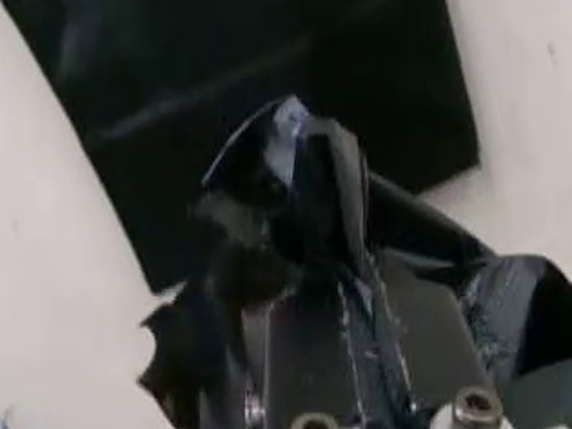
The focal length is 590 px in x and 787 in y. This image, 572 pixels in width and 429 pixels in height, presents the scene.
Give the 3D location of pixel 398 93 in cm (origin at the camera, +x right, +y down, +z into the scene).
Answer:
(7.9, -6.3, 41.9)

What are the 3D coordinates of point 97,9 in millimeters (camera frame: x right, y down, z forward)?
(-137, -111, 435)

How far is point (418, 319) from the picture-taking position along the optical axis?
0.380 ft

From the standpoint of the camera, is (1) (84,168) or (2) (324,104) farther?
(1) (84,168)

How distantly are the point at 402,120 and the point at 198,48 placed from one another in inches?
5.96

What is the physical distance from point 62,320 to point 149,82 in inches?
10.91

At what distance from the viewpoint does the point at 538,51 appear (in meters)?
0.415

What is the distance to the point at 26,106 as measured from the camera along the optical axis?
524 millimetres

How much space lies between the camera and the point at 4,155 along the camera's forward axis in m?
0.553

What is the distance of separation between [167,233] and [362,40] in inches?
8.37

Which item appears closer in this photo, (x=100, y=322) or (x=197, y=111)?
(x=197, y=111)

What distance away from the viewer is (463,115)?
1.376 feet

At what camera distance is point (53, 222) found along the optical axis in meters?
0.575

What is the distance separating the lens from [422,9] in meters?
0.392

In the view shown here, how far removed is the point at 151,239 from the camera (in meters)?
0.520

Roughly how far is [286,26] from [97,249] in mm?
277

